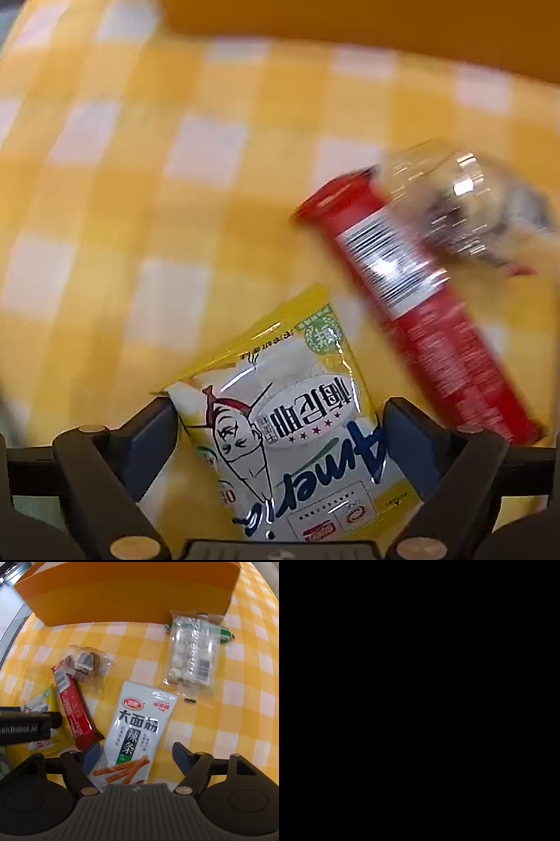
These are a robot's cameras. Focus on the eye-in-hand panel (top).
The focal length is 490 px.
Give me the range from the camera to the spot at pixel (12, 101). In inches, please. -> 7.6 inches
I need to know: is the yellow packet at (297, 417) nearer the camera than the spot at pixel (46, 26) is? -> yep
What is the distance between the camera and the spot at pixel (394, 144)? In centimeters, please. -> 18.7 centimeters
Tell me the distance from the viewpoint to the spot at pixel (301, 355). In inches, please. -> 5.7 inches
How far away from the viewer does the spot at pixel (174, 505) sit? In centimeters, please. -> 15.1 centimeters
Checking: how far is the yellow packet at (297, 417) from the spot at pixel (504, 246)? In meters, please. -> 0.082 meters
